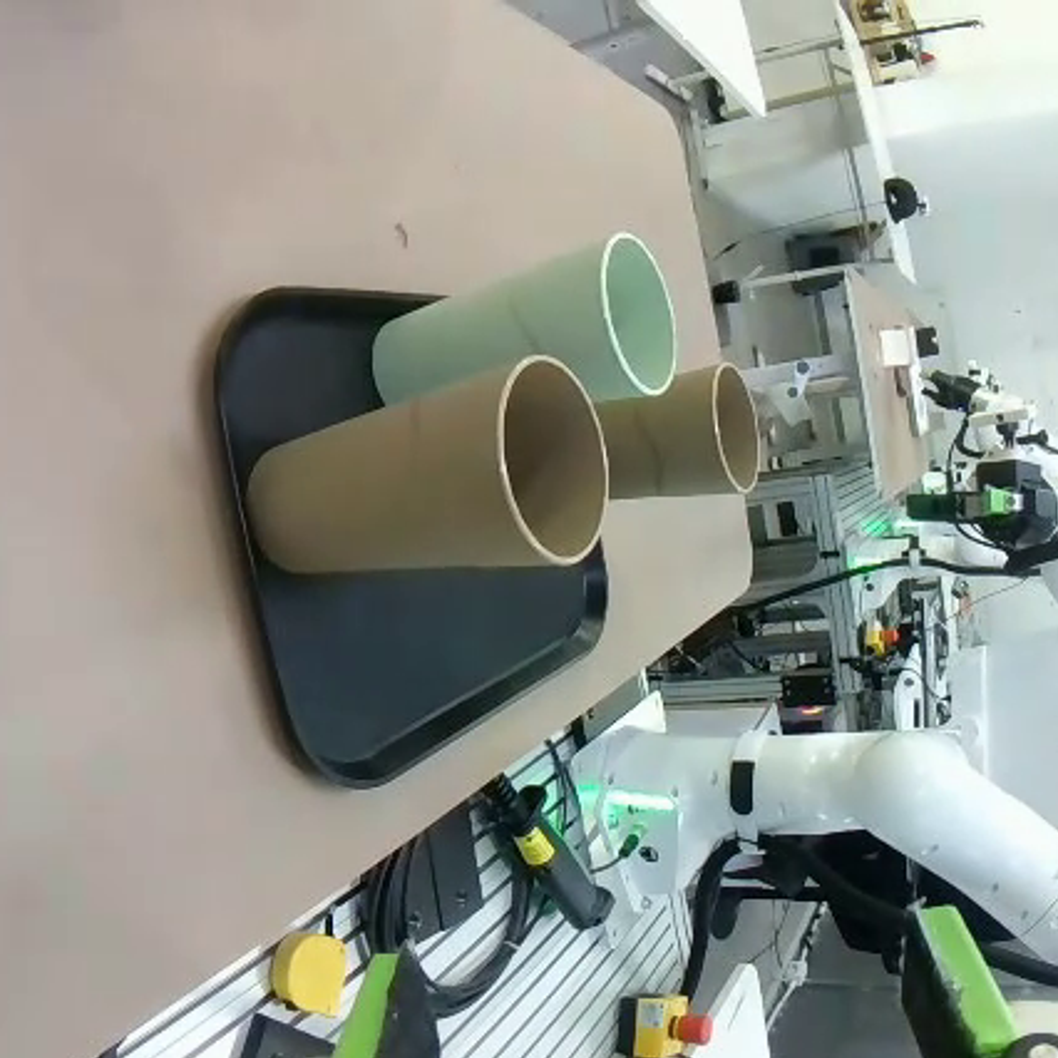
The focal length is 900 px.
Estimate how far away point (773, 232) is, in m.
4.14
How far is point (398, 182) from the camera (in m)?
0.52
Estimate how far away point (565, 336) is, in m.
0.42
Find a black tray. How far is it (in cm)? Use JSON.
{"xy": [386, 659], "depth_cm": 48.7}
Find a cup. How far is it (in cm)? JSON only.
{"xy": [485, 473], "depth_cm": 32.4}
